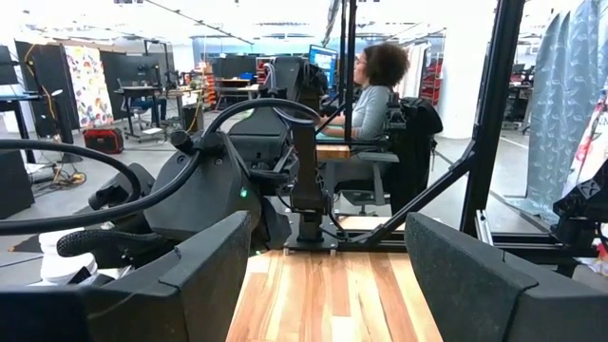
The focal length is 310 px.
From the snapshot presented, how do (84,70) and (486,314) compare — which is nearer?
(486,314)

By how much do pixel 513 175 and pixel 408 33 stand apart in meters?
2.67

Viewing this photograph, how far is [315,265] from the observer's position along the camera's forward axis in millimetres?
667

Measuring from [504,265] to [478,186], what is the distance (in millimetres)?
669

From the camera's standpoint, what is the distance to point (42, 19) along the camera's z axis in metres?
4.48

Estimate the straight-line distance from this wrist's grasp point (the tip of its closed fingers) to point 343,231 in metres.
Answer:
0.65

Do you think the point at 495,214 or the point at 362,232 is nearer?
the point at 362,232

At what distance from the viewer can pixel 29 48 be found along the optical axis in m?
3.52

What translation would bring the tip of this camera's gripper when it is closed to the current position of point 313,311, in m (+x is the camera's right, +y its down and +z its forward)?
(0.004, 0.222, 0.428)

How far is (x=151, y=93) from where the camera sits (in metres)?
5.28

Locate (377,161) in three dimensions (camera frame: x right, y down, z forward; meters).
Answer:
(0.374, -0.060, 1.609)

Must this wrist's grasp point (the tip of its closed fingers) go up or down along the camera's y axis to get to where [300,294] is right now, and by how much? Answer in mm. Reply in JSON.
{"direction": "down", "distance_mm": 209}

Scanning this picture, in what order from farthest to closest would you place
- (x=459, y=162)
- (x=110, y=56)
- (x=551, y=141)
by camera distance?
(x=110, y=56), (x=551, y=141), (x=459, y=162)

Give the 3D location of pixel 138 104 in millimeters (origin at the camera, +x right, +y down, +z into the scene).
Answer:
(-2929, -1214, 5333)

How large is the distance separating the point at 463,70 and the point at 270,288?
197.66 inches

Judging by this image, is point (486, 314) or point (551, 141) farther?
point (551, 141)

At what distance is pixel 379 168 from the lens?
1653 mm

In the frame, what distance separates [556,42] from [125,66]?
5844mm

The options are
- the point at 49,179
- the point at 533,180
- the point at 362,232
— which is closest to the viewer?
the point at 362,232

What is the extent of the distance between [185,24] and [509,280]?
19.506ft

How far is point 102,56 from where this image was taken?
201.82 inches

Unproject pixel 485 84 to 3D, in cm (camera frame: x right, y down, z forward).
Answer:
(35.3, -17.5, 59.8)

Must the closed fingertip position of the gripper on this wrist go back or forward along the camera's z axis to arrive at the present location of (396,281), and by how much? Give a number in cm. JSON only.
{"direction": "forward", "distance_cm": 50.5}

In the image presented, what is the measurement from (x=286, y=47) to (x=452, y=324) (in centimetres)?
563.6

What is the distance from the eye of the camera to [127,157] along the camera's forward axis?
14.403 feet

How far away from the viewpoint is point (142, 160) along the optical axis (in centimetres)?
426.4

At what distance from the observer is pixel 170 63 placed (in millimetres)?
5262
